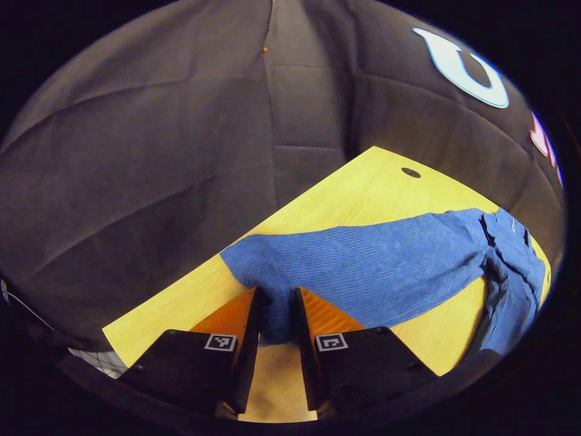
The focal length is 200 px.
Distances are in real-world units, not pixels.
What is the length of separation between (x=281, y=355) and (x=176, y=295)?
0.111 metres

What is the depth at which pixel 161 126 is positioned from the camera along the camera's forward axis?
0.342 m

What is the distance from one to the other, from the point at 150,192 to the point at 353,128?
0.673m

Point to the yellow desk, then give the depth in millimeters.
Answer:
(348, 188), 320 millimeters

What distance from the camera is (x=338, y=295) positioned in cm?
14.9

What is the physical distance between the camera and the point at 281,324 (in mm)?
119

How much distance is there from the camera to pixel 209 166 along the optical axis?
1.646 ft

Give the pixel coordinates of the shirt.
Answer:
(512, 279)

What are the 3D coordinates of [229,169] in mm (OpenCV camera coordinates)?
(-187, -171, 564)

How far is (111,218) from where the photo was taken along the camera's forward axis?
0.324 meters

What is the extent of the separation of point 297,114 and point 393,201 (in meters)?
0.490

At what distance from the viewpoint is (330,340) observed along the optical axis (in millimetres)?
68

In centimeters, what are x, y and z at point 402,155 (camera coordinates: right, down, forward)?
(37.4, -23.4, 53.3)

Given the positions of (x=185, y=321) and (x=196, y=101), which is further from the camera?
(x=196, y=101)

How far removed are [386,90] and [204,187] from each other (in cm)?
65.3

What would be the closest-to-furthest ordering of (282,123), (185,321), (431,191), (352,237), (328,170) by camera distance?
(185,321)
(352,237)
(431,191)
(282,123)
(328,170)

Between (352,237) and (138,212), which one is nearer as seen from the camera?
(352,237)

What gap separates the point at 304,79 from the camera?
484 millimetres

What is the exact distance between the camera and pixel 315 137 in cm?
63.9
